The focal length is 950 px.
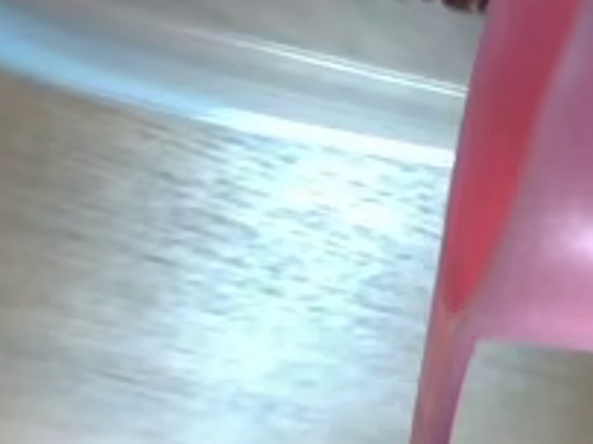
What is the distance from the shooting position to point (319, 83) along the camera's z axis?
22.5 centimetres

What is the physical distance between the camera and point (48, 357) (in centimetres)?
28.0

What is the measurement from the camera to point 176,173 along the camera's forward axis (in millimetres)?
240

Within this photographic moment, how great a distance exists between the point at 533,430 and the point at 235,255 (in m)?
0.132

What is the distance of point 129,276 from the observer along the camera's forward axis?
0.261 meters

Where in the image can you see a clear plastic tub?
(16, 1)

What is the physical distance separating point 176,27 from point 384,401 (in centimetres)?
14.5

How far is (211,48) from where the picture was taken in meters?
0.218

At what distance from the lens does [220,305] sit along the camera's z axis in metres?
0.271

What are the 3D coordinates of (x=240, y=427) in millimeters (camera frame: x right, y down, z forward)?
(-17, 67, 307)

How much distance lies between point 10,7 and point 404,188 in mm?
102

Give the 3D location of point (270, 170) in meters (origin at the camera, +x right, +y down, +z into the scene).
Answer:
(-0.006, -0.012, 0.241)

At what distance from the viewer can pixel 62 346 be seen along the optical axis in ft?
0.910

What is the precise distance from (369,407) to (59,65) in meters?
0.149

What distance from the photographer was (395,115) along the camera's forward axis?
23.2 centimetres
